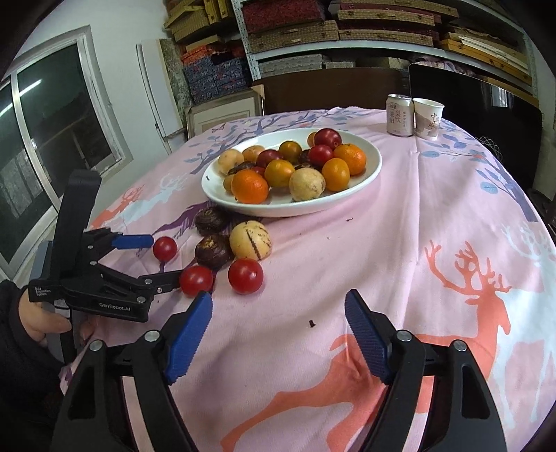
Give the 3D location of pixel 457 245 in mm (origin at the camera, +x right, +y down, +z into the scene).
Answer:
(179, 9, 160)

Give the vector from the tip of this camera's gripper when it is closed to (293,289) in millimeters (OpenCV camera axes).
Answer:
(10, 8, 46)

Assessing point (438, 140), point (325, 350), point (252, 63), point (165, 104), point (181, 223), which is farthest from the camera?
point (165, 104)

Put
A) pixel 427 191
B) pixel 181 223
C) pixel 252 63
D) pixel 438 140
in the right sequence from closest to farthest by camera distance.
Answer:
pixel 427 191
pixel 181 223
pixel 438 140
pixel 252 63

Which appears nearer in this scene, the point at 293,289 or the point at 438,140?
the point at 293,289

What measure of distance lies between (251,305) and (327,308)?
6.3 cm

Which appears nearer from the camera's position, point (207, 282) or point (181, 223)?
point (207, 282)

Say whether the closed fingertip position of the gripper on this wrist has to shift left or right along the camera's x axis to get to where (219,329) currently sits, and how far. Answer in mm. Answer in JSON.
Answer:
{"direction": "left", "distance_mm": 50}

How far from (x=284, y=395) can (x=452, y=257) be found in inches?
7.41

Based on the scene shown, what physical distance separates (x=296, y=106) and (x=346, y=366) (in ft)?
4.338

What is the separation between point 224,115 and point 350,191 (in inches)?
54.12

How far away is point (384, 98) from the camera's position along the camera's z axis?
0.886m

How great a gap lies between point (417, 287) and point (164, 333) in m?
0.176

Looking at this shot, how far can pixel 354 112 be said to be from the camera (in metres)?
0.524

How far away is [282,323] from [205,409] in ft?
0.295

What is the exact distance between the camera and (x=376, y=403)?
0.090 m

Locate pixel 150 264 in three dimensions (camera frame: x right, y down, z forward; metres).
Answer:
(-0.164, 0.034, 0.236)

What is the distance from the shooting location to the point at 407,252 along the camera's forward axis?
0.166m

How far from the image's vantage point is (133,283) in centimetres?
14.2

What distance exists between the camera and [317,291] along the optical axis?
0.169 m

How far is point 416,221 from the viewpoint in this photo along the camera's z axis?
0.636 ft

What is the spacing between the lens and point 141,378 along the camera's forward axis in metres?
0.048

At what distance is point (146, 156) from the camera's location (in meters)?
1.203

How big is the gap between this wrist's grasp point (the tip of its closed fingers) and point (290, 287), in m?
0.050

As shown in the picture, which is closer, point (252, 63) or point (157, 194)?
point (157, 194)

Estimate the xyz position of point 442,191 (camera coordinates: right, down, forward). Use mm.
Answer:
(214, -60, 217)

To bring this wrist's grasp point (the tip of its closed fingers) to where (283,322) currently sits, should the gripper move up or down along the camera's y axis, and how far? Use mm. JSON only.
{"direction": "down", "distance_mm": 29}
